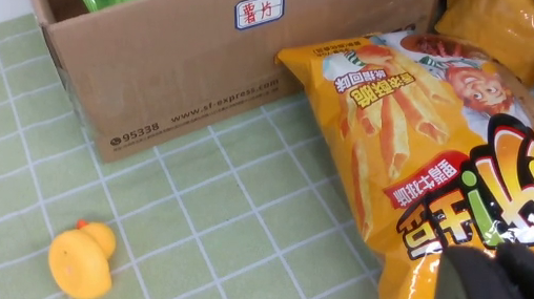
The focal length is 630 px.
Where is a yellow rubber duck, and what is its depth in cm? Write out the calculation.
Position in the image: (81, 251)
Endpoints: (48, 256), (107, 263)
Apparent size = sqrt((107 - 48)**2 + (263 - 256)**2) = 59 px
Real size ~ 4.2 cm
Depth = focal length * real size / apparent size = 630 * 4.2 / 59 = 44.8 cm
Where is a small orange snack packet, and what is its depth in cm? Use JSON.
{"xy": [443, 162], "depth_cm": 39.0}
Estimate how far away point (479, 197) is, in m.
0.38
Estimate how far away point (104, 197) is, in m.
0.49
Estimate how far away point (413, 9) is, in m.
0.52
